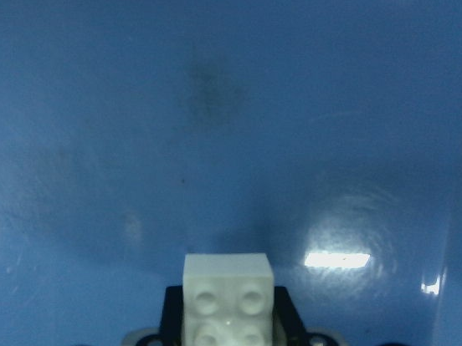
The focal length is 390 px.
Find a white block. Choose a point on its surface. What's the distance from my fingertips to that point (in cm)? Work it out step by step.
Where the fingertips would meet: at (229, 306), depth ≈ 16.0 cm
White block: at (228, 287), depth ≈ 13.4 cm
Forward = object depth - fingertip depth = 13.4 - 16.0 = -2.6 cm
Right of the fingertips ≈ -0.3 cm
Down from the fingertips ≈ -1.6 cm
Distance = √(forward² + right² + down²) = √((-2.6)² + (-0.3)² + (-1.6)²) = 3.1 cm
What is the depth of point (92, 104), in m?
0.16
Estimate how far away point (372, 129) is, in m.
0.16
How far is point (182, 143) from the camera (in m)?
0.16
